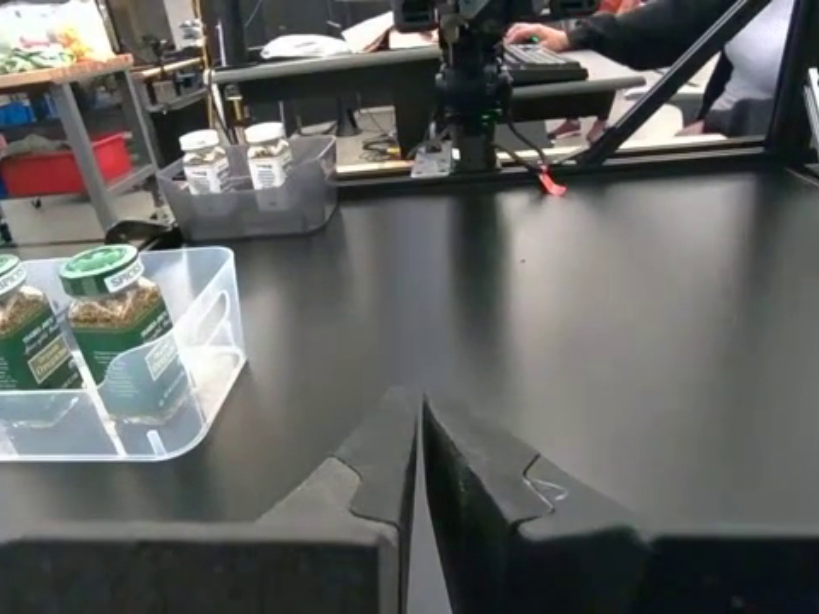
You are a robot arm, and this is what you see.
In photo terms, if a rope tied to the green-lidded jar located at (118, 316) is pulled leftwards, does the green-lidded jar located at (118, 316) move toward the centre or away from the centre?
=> away from the centre
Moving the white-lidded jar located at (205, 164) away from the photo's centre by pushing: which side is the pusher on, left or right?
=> right
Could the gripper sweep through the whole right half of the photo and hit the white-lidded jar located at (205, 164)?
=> no
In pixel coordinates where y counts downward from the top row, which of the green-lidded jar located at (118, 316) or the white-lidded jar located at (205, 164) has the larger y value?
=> the green-lidded jar
